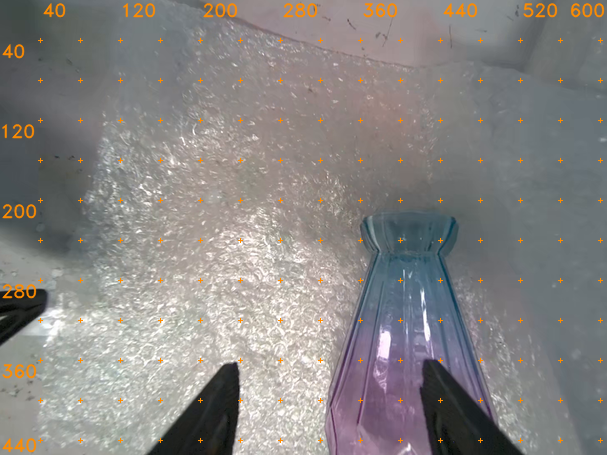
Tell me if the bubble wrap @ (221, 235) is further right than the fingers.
no

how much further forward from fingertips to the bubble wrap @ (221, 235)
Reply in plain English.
Something like 12.3 cm.

